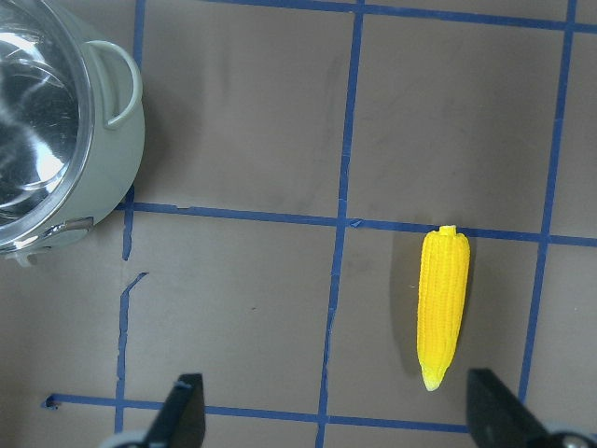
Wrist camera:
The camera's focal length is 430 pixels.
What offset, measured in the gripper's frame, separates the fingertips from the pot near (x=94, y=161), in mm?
Left 188mm, up 90mm, forward 215mm.
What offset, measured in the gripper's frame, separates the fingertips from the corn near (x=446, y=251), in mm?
Right 138mm, up 0mm, forward 295mm.
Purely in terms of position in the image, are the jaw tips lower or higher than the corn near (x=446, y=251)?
Lower.
